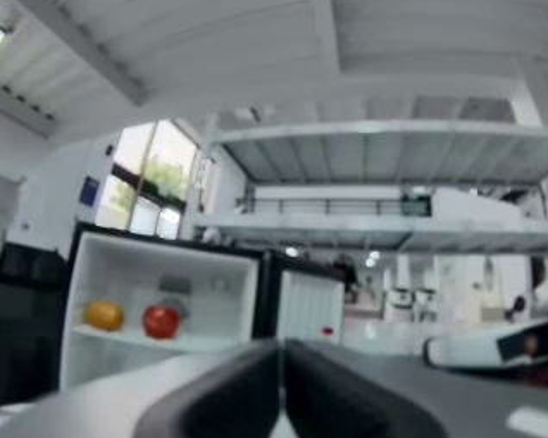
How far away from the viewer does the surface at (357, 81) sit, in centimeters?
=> 172.6 cm
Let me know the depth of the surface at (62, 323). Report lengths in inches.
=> 16.6 in
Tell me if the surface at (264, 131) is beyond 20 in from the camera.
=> yes
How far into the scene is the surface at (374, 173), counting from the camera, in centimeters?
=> 142.9 cm
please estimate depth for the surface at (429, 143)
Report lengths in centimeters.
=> 104.4 cm
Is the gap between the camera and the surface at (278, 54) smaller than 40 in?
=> no
